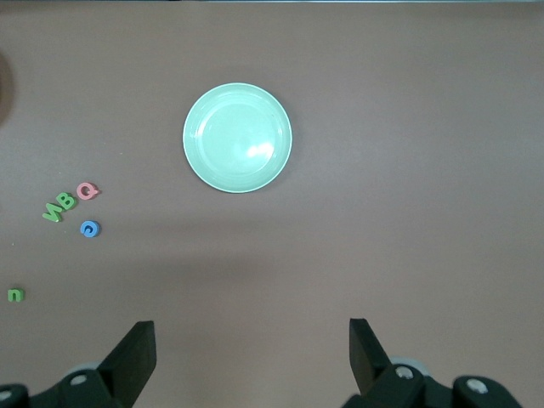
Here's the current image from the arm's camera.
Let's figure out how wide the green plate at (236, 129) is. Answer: approx. 19.8 centimeters
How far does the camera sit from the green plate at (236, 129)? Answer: approx. 61.5 centimeters
